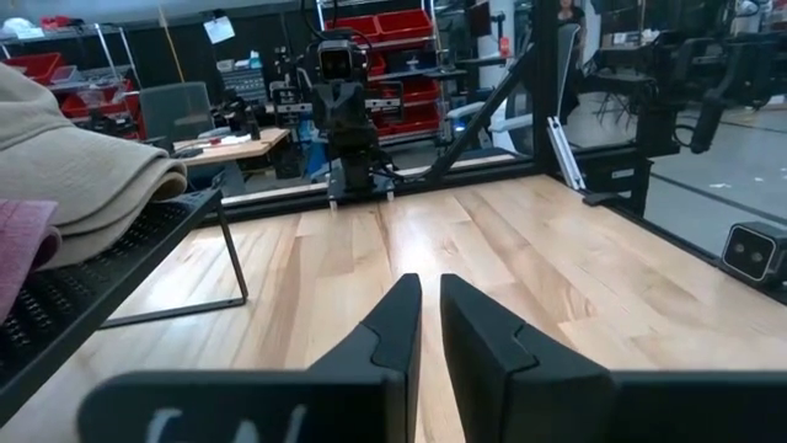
Left/right offset of the cloth at <28, 234> with respect to the end effector (centimeters)?

Just about 20.7 cm left.

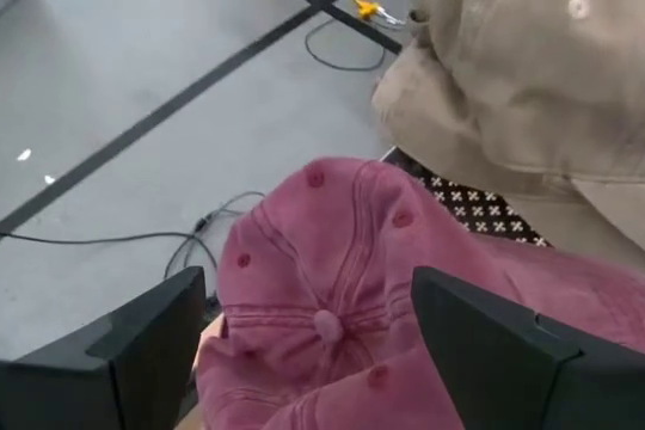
Left/right offset of the cloth at <318, 363> with respect to the end effector (centimeters)?

Just about 1.0 cm right.

